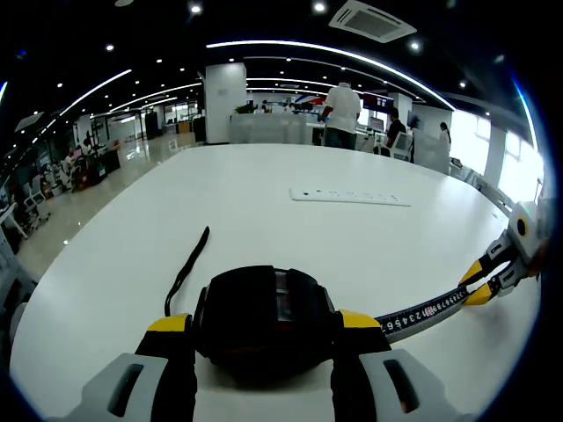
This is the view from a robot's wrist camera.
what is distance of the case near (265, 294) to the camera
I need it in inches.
3.2 in
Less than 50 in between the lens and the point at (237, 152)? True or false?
true
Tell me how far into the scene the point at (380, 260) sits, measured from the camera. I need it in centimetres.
21.5 cm
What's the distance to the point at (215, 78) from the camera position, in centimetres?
385.6 cm
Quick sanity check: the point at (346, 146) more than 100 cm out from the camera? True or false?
true
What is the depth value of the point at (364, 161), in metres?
0.667 m
